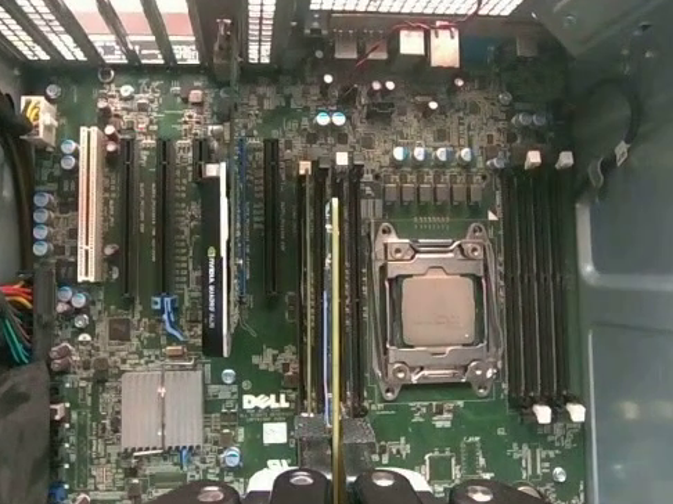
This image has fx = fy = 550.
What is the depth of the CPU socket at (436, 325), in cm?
32.1
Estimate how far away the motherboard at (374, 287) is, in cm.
32.2
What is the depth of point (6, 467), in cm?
23.2
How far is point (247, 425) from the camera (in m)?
0.313
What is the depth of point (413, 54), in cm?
30.9
